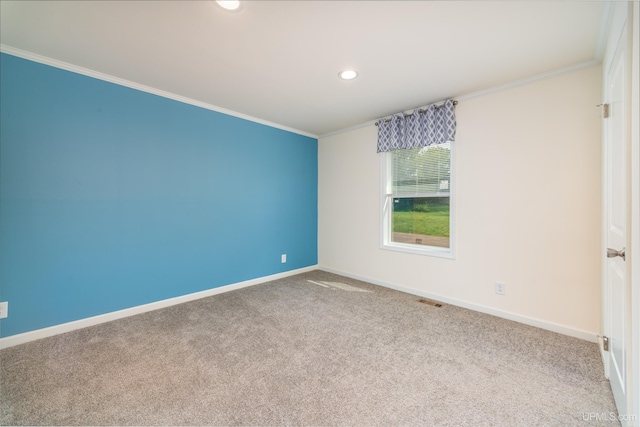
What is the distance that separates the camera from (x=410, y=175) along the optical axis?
11.5ft

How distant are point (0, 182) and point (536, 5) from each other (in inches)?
160

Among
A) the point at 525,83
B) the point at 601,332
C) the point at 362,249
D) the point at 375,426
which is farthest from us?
the point at 362,249

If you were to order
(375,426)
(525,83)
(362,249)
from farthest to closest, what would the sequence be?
(362,249) > (525,83) > (375,426)

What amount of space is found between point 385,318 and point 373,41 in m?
2.52

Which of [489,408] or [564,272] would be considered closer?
[489,408]

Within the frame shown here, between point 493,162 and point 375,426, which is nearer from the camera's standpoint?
point 375,426

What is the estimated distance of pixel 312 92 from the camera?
112 inches

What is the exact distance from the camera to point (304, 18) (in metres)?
1.72

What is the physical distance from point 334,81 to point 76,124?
2452 millimetres

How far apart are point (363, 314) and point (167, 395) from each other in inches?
72.5

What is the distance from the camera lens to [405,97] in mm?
2969

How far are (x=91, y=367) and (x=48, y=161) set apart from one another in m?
1.77

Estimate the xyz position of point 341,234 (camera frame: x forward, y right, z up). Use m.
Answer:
(4.30, 0.36, -0.35)

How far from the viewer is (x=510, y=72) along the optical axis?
7.84 ft

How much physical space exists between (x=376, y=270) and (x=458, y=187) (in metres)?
1.62

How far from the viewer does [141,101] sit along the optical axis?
2.75 m

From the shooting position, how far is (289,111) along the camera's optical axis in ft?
11.2

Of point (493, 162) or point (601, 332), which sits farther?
point (493, 162)

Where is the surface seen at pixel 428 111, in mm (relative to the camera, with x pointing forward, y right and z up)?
(3135, 1322, 1243)

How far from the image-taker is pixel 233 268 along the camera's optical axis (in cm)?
356

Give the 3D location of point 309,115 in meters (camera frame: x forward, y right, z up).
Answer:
(3.57, -0.15, 1.36)

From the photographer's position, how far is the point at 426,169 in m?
3.34
